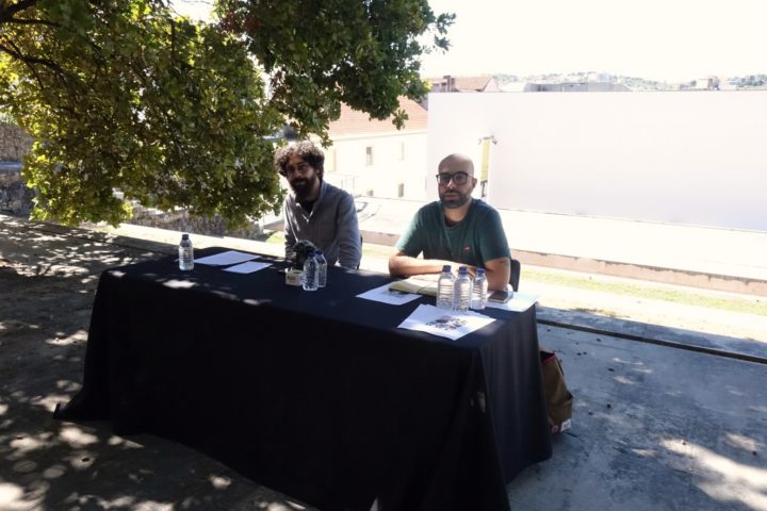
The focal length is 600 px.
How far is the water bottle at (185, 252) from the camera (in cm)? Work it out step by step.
Opposite edges: (186, 233), (185, 271)
Actual size ≈ 18.0 cm
Size in pixels = √((186 - 185)² + (271 - 233)²) = 38 px
Depth = focal length · actual size / size in pixels = 600 · 18.0 / 38 = 284.2 cm
